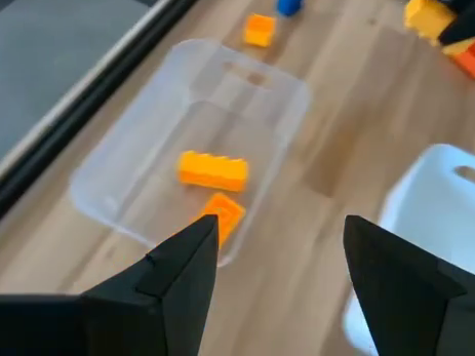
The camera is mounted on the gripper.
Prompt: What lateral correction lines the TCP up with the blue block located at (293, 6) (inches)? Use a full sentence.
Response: Seen from the wrist camera, the blue block located at (293, 6) is offset from the fingertips by 1.6 in to the right.

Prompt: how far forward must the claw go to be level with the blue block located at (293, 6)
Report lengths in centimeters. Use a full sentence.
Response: Along the tool axis, the blue block located at (293, 6) sits beyond the tool tip by 41.2 cm.

